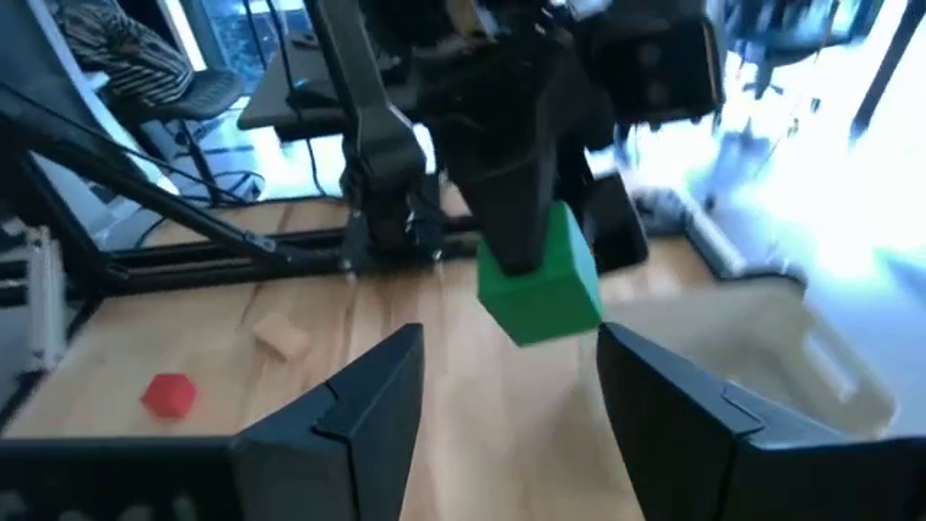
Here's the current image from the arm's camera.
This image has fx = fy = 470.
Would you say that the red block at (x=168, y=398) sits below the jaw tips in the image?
yes
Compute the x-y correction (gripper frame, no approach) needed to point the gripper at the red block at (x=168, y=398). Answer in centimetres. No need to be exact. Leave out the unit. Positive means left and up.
29, -21
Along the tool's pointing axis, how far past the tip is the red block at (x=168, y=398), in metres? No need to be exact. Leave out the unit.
0.25
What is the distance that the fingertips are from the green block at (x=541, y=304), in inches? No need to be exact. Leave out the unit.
2
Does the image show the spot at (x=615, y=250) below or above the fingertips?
above
